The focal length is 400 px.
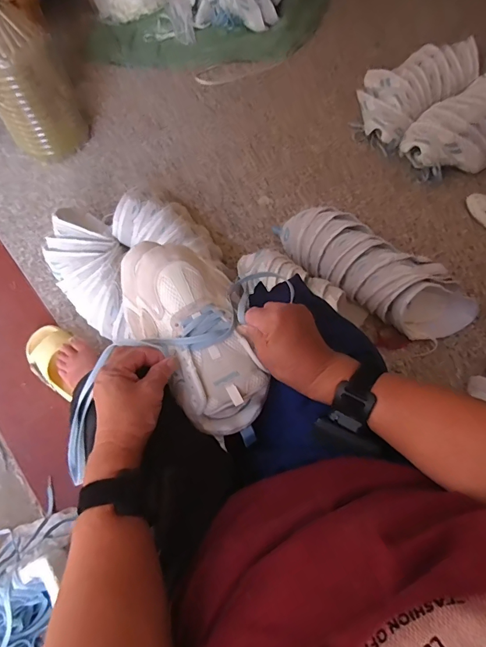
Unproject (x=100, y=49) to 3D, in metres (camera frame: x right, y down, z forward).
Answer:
(-0.465, -0.897, 1.314)

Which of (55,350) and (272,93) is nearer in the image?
(55,350)

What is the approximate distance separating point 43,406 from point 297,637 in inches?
31.29

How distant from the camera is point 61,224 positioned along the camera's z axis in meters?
0.88

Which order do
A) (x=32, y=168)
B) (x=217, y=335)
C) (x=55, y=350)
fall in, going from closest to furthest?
(x=217, y=335) < (x=55, y=350) < (x=32, y=168)

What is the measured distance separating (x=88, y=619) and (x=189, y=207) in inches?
38.27

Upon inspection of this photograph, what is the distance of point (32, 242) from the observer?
104.1cm

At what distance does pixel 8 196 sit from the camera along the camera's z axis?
1.08 metres

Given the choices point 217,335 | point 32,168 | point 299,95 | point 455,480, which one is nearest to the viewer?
point 455,480

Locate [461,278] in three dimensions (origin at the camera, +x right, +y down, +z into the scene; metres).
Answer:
(0.552, -0.115, 1.003)

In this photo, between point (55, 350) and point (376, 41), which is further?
point (376, 41)

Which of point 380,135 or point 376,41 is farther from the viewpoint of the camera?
point 376,41

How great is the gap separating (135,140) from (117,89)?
219 mm

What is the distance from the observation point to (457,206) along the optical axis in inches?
42.64

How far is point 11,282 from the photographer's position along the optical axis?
0.99 metres

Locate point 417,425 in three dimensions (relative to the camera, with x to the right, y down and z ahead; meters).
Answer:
(0.150, 0.088, 0.343)

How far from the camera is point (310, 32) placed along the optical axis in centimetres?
138.2

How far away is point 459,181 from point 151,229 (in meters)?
0.87

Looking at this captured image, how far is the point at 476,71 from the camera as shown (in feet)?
3.73

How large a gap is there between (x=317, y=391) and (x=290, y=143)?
0.99 metres

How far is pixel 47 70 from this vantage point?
961 millimetres

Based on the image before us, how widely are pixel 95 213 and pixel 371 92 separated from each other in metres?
0.86

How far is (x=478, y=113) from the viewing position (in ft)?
3.49
